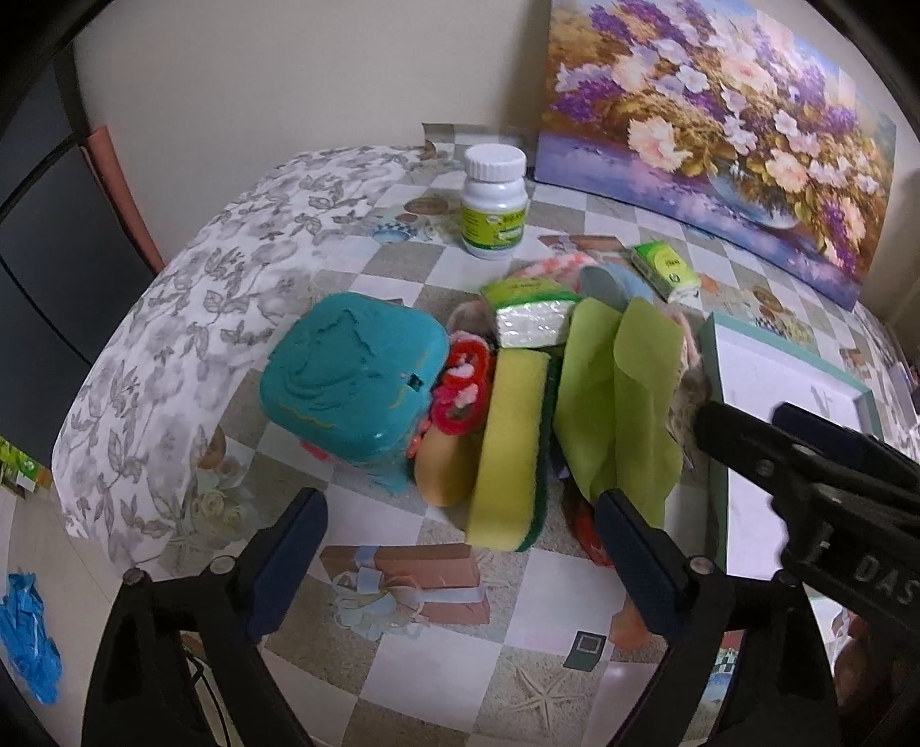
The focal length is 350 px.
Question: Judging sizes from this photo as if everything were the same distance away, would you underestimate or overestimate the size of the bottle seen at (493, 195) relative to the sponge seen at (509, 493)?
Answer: underestimate

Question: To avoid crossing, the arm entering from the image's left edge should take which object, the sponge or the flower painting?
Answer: the sponge

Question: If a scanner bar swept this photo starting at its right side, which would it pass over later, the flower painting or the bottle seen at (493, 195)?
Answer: the bottle

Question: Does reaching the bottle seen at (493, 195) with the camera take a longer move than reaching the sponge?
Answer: yes

